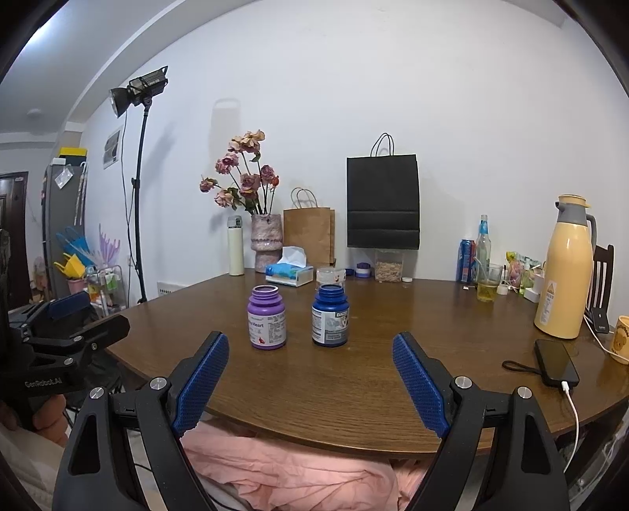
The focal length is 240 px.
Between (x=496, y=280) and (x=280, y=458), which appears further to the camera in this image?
(x=496, y=280)

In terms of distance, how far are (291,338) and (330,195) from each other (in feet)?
2.22

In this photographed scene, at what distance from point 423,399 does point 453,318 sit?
503 mm

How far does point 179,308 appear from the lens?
1.813 feet

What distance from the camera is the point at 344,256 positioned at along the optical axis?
3.192ft

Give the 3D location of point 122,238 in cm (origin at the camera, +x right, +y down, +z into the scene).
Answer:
(-150.7, -23.3, 149.6)

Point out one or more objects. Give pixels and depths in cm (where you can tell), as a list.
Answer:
- phone (556, 361)
- yellow thermos (566, 271)
- purple bottle (267, 317): 37.0 cm
- blue bottle (330, 315): 38.3 cm

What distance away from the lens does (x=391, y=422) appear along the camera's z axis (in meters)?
0.21

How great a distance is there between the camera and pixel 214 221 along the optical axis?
1.16 meters

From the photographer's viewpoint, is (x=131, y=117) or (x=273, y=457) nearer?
(x=273, y=457)

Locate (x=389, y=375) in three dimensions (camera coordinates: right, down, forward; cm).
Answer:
(11.2, 15.3, 30.7)

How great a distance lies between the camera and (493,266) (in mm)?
572

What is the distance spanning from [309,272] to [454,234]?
578mm

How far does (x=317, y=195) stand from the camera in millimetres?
961

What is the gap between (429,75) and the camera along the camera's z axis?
2.284 feet

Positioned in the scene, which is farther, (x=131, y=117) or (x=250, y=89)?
(x=131, y=117)

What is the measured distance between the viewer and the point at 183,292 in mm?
689

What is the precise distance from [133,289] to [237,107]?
1518 millimetres
